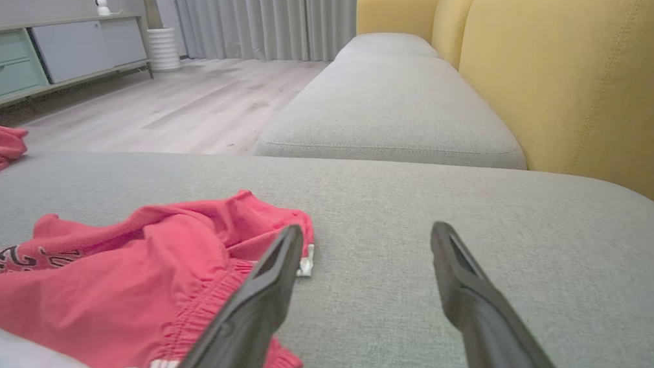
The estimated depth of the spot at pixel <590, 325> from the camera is 19.5cm.
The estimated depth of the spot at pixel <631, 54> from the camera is 40.9cm.
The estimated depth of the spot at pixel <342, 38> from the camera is 351.6cm.
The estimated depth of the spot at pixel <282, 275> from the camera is 8.7cm.
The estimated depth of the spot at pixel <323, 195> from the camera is 35.1cm.
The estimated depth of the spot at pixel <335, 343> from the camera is 19.9cm.
